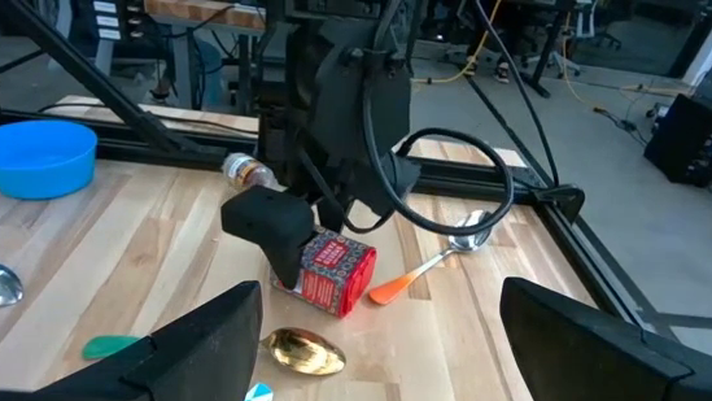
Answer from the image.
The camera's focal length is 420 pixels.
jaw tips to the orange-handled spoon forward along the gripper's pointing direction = 10.8 inches
